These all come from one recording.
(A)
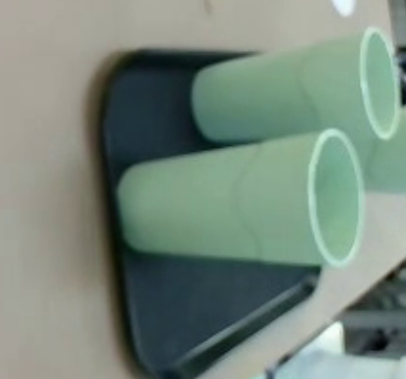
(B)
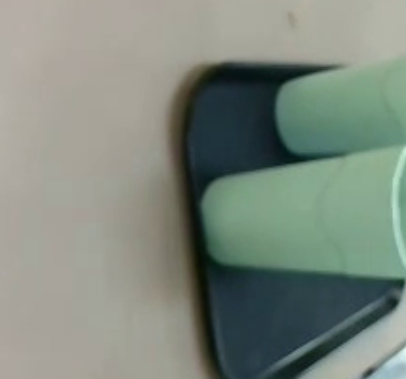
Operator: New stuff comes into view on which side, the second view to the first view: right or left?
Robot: right
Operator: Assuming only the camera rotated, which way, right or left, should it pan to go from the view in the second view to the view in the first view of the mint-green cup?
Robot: right
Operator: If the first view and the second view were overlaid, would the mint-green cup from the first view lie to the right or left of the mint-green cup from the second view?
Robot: left
